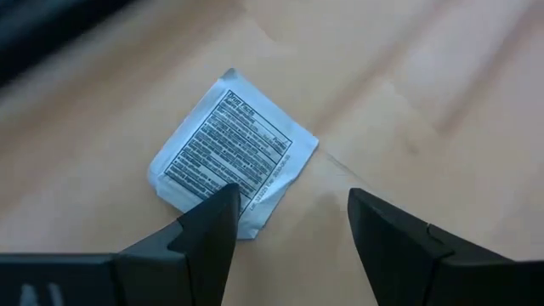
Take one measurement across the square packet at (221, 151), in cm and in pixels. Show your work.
Real size: about 4.6 cm
Endpoints: (183, 122), (281, 196)
Apparent size = sqrt((281 - 183)^2 + (196 - 122)^2) = 123 px
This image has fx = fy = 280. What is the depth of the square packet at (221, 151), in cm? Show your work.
Depth = focal length * real size / apparent size = 280 * 4.6 / 123 = 10.5 cm
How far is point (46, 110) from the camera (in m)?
0.097
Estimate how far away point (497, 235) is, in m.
0.119
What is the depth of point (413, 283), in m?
0.068
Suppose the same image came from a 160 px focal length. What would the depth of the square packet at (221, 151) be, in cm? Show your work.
Depth = focal length * real size / apparent size = 160 * 4.6 / 123 = 6.0 cm
